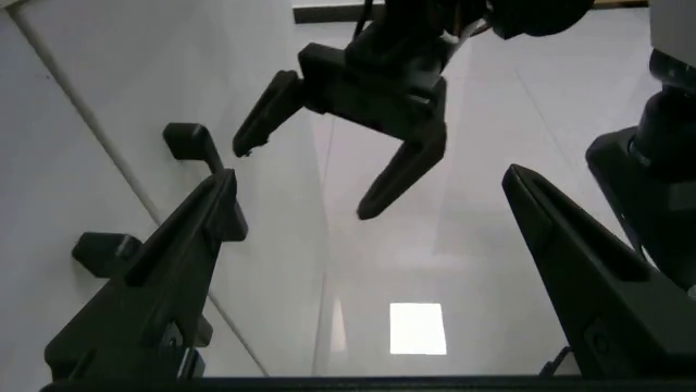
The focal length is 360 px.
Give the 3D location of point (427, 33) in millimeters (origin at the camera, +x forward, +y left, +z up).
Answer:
(233, -54, 109)

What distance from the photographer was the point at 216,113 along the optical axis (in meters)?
0.272

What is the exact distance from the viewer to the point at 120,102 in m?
0.172

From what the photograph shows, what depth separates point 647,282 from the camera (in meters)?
0.080

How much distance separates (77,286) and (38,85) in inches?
3.27

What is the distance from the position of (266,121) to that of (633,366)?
0.230 meters

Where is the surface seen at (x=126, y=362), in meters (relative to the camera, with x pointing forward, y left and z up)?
(0.065, 0.041, -0.030)

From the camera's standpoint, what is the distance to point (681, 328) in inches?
2.75

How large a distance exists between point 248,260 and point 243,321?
57mm

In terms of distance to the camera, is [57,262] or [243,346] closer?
[57,262]

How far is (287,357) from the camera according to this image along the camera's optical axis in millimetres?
476

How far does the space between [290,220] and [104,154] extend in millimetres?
346

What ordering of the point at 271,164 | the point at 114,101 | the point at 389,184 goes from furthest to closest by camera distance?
the point at 271,164 → the point at 389,184 → the point at 114,101

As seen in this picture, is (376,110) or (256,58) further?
(256,58)

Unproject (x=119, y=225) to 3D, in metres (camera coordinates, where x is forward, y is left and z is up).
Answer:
(0.178, 0.115, -0.014)

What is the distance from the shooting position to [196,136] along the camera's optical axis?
204 mm

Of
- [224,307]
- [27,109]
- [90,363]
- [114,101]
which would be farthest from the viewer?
[224,307]

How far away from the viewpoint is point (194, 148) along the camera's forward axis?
0.209 meters

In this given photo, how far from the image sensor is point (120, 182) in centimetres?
17.7

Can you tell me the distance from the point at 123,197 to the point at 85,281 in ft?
0.144

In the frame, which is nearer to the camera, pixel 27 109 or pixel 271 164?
pixel 27 109

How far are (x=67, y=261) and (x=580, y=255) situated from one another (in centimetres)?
18.7

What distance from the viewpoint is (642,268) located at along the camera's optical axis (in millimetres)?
83
